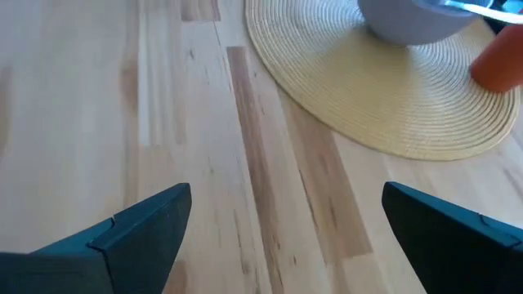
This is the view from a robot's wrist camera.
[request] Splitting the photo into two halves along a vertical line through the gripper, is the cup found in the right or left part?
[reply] right
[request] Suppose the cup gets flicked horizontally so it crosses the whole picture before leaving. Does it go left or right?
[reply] left
